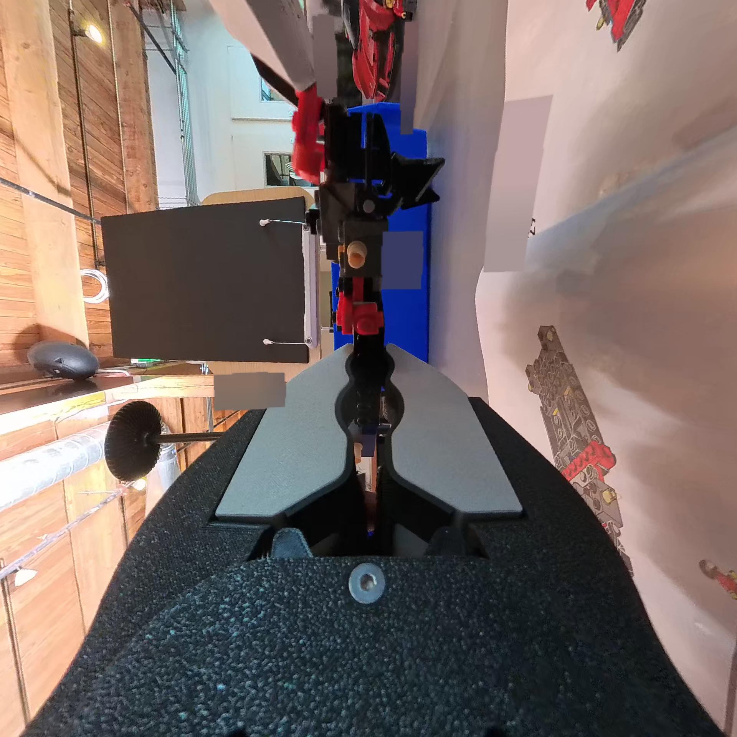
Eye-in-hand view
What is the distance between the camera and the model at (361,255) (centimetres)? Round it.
The distance between the lens and the model at (361,255) is 9 cm.
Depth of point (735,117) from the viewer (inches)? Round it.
Point (735,117) is at a depth of 3 in.
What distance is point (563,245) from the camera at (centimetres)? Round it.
Point (563,245) lies at roughly 11 cm from the camera.
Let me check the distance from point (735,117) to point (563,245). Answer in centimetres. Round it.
A string stretched from point (735,117) to point (563,245) would measure 5 cm.
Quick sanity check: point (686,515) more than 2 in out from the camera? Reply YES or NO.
YES
